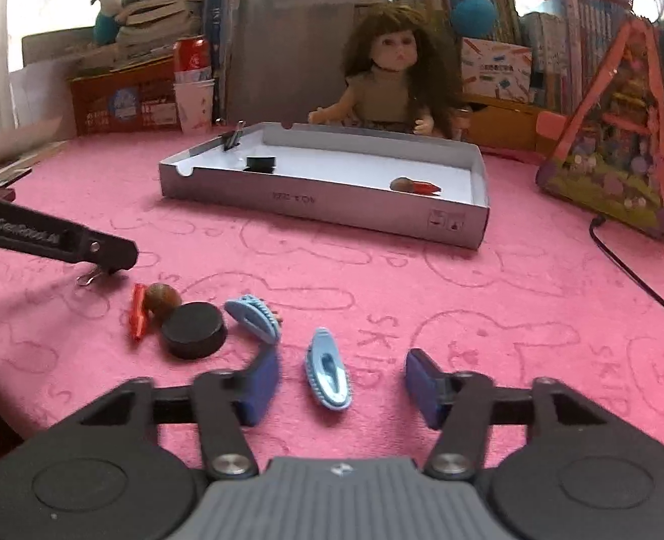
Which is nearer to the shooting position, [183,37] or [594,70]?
[594,70]

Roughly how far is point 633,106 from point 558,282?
0.872 feet

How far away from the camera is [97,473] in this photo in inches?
1.87

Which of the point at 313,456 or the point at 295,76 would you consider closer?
the point at 313,456

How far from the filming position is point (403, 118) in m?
0.51

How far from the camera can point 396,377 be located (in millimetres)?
170

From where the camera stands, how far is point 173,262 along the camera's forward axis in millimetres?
248

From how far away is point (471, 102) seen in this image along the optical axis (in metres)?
0.54

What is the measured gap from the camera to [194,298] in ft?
0.71

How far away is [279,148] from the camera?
50.3 centimetres

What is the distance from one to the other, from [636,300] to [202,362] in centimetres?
30.0

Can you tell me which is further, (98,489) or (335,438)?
(335,438)

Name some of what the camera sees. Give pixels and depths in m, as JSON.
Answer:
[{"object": "red crayon", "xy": [138, 319], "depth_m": 0.182}, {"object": "blue hair clip", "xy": [328, 369], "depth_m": 0.159}, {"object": "brown ball", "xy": [162, 299], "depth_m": 0.188}, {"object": "black round lid", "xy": [194, 329], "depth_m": 0.179}]

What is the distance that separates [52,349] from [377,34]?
518 millimetres

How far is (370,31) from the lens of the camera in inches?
17.65

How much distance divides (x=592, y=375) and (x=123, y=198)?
43.5cm

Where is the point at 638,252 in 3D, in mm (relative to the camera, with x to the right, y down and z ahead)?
(308, -17, 285)

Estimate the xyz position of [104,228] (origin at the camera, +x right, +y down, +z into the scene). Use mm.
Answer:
(-206, -37, 293)
